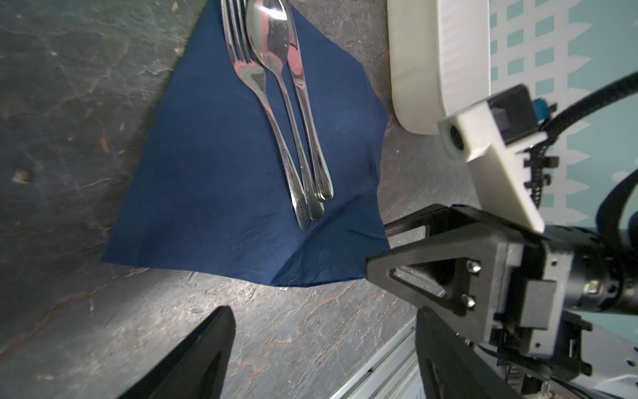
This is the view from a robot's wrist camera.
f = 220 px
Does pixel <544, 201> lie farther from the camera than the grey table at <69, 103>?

Yes.

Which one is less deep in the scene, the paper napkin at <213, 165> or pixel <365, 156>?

paper napkin at <213, 165>

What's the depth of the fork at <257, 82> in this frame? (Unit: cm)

16.5

